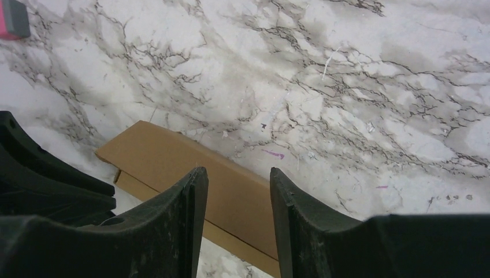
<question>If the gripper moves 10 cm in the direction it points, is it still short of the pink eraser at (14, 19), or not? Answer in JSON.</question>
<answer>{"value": true}</answer>
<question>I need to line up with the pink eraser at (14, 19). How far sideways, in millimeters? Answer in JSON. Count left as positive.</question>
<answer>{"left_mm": 291}</answer>
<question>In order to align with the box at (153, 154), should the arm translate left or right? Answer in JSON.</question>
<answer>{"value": "left"}</answer>
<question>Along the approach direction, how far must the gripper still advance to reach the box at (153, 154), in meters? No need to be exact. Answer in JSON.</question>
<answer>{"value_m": 0.04}</answer>
